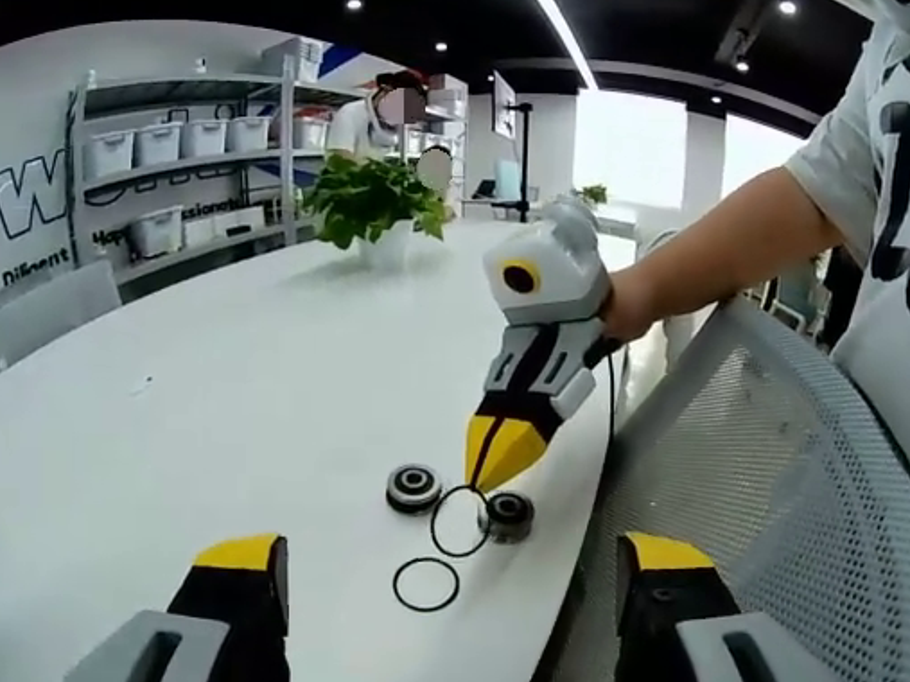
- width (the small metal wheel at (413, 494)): 4.2 cm
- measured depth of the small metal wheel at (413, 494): 27.6 cm
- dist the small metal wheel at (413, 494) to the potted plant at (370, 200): 74.7 cm
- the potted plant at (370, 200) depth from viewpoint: 81.1 cm
